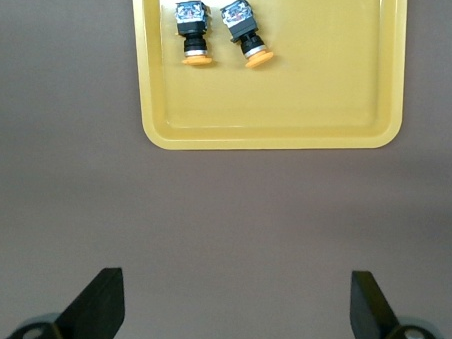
how much do i slide the jaws over and up or down so they're lined up on the yellow tray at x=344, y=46
A. 11.5 centimeters to the left, 13.9 centimeters down
B. 11.5 centimeters to the right, 13.9 centimeters up
C. 11.5 centimeters to the left, 13.9 centimeters up
D. 11.5 centimeters to the right, 13.9 centimeters down
B

What's the forward offset of the yellow tray from the fingertips along the tool axis?
A. 21.1 centimeters
B. 12.6 centimeters
C. 59.5 centimeters
D. 35.5 centimeters
D

